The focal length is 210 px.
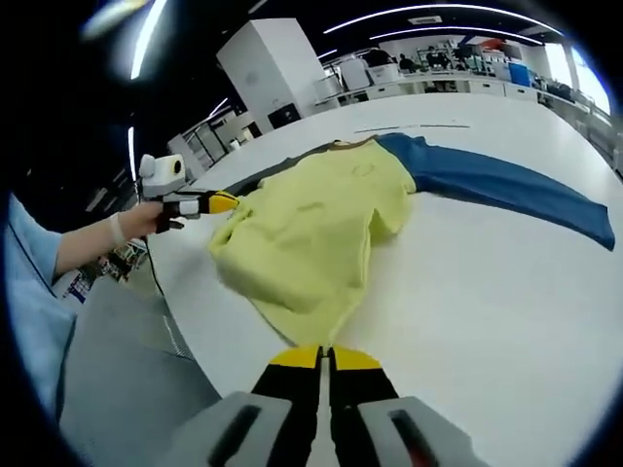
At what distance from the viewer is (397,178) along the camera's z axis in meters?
0.223

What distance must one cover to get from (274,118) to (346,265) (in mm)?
2898

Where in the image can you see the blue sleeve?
(496, 185)

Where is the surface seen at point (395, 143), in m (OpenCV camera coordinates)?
(0.123, -0.175, 0.291)

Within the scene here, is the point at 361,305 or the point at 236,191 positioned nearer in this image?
the point at 361,305

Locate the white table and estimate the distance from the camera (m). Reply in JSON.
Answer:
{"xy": [467, 292], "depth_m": 0.117}

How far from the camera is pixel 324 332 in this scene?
0.136 meters

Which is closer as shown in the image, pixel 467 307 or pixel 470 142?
pixel 467 307

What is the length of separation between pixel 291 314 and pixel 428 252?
125 millimetres

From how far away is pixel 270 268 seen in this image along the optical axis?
0.189m

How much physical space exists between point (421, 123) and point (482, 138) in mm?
166

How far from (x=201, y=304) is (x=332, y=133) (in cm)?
53.1

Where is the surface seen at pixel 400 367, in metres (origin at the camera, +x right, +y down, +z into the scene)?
(0.050, 0.075, 0.107)

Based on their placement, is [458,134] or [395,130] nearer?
[458,134]

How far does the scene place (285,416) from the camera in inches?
1.91

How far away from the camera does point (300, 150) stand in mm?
525

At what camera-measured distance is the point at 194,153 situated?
461.9cm

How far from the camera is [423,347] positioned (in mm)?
109

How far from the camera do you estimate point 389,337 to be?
0.125 meters
